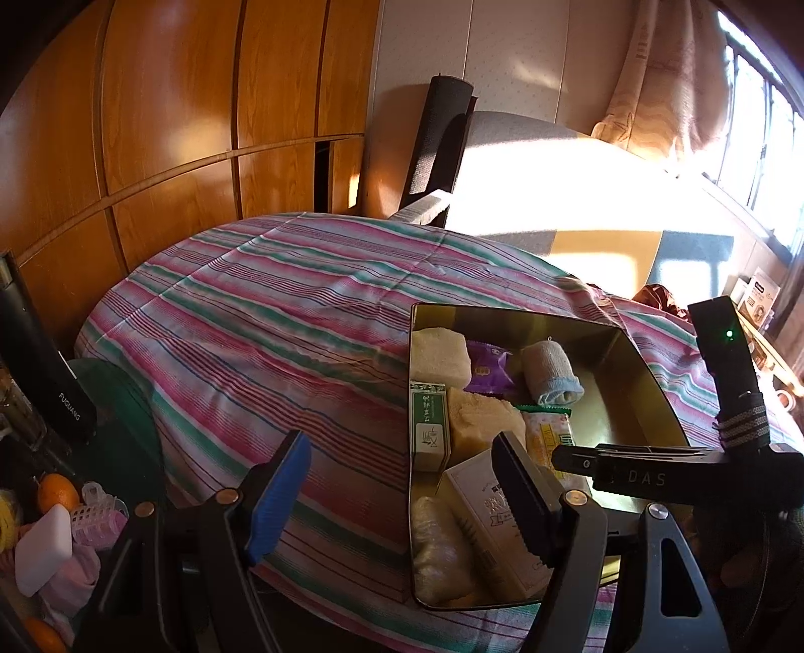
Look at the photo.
- Is the box at (x=428, y=398) less wide than 0.52 inches? Reply YES or NO.
- NO
- Where the purple packet at (x=490, y=377) currently is, that's where the box at (x=428, y=398) should go; what's the move in the camera's left/right, up/down and forward/back directions? (Unit: inches)
- right by 2.4 inches; up by 0.5 inches; forward by 1.4 inches
